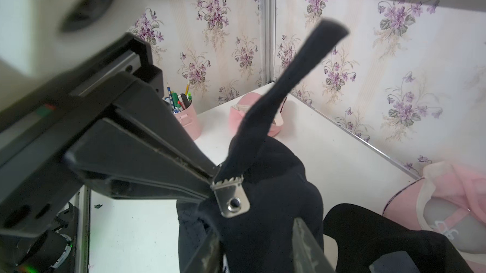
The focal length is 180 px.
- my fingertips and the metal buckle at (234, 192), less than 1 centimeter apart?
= Nope.
